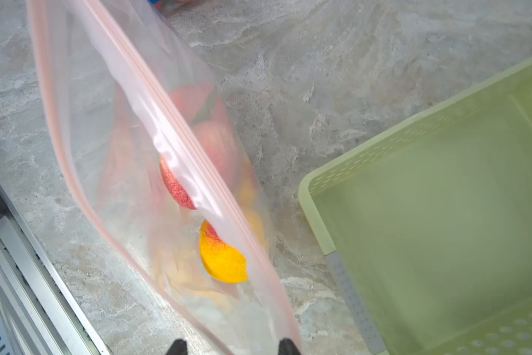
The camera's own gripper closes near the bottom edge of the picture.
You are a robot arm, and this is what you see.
(1) What distance along the pointing axis separates the jaws from the light green perforated basket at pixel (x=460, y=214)?
(A) 19.2 cm (B) 30.1 cm
Solution: A
(2) Figure out whether the light green perforated basket lies left or right of the hand.
(A) left (B) right
Solution: B
